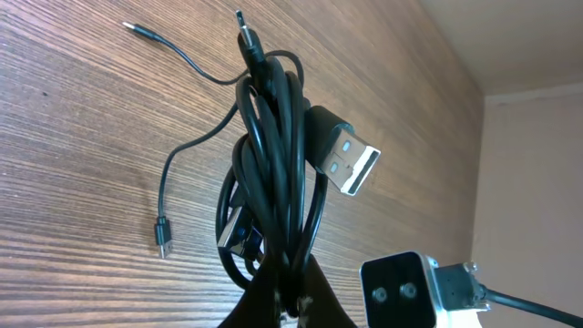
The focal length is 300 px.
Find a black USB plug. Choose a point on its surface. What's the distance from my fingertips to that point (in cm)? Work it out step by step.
Where the fingertips would meet: at (289, 269), depth ≈ 9.5 cm
Black USB plug: at (162, 231), depth ≈ 24.6 cm
Forward = object depth - fingertip depth = 24.6 - 9.5 = 15.1 cm
Right of the fingertips ≈ -10.7 cm
Down from the fingertips ≈ 2.2 cm
Straight-line distance = √(forward² + right² + down²) = √(15.1² + (-10.7)² + 2.2²) = 18.6 cm
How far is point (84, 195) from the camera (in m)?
0.21
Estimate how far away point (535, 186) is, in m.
0.70
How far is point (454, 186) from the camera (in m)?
0.67
